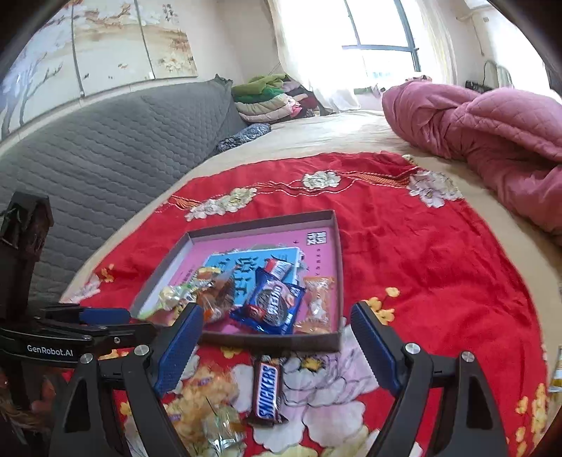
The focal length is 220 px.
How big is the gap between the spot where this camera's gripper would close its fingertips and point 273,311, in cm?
9.6

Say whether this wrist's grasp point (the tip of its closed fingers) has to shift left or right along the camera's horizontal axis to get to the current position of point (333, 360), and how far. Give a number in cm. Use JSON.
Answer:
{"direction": "right", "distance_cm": 5.2}

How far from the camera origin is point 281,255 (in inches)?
13.40

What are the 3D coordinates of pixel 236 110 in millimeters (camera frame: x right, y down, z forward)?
(-374, -1193, 1607)

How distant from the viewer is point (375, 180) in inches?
17.38

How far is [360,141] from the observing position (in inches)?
29.17

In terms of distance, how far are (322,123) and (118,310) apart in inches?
55.80

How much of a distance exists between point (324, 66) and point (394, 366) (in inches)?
117.38

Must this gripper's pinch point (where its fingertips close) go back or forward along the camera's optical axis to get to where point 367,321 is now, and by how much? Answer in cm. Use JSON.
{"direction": "back", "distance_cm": 3.6}

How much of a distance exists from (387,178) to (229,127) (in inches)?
56.70

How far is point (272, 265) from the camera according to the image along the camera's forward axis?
289mm

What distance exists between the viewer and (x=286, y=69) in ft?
6.333

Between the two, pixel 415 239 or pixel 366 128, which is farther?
pixel 366 128

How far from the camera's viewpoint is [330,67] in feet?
6.335

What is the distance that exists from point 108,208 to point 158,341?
85.1cm

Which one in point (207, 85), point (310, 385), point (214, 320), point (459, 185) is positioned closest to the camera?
point (310, 385)

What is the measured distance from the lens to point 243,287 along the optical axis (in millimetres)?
302

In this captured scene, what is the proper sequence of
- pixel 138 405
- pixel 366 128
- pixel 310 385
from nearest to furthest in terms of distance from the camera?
pixel 138 405 → pixel 310 385 → pixel 366 128

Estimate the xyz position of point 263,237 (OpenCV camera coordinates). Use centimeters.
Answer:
(-2.7, -1.6, 39.3)

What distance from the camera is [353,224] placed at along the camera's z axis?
34.7cm

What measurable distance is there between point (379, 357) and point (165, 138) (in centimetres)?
123.3

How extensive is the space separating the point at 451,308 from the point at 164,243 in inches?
21.58

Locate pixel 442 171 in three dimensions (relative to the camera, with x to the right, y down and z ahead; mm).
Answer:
(454, -208, 445)

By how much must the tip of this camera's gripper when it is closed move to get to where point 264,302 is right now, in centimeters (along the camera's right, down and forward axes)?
(-1.6, 2.3, 9.3)

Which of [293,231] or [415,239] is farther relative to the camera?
[293,231]

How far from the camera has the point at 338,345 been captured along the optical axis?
19.1 centimetres

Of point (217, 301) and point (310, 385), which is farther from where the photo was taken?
point (217, 301)
